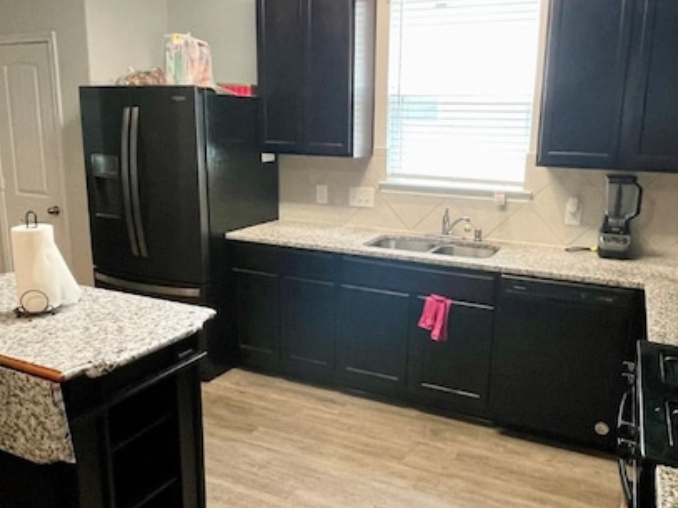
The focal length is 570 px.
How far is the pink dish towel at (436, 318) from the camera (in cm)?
299.6
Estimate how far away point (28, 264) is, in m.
1.907
